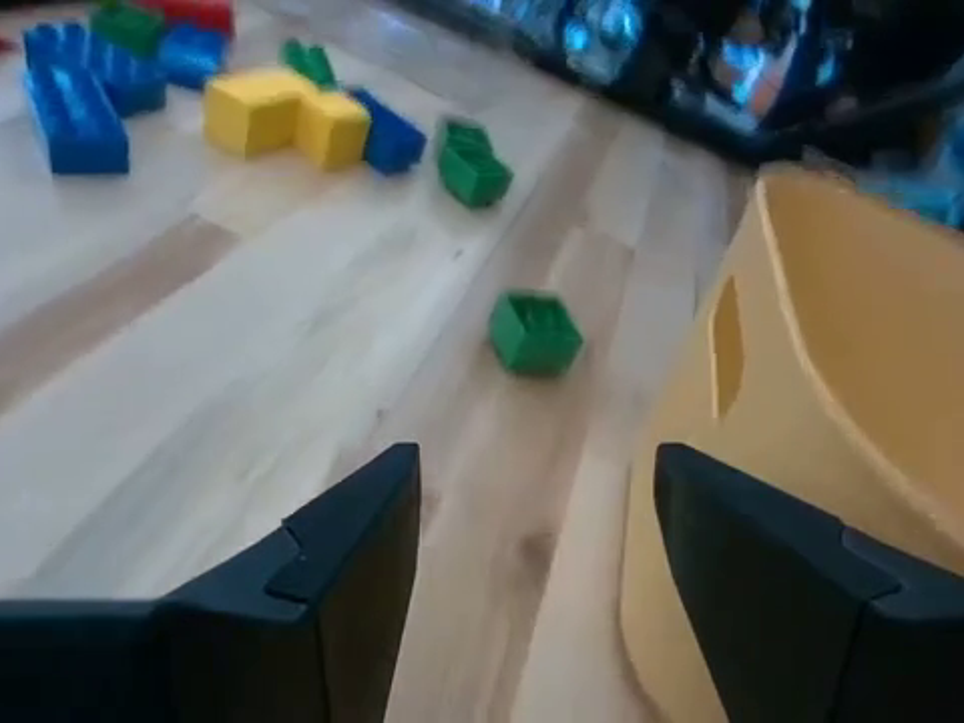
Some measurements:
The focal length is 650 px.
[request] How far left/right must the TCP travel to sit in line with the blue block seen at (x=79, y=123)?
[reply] 18.5cm left
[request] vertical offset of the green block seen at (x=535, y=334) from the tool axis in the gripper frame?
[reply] 2.7cm down
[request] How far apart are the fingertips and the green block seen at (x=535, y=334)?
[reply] 17.5cm
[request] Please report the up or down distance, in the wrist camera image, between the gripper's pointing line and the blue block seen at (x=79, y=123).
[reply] 6.0cm up
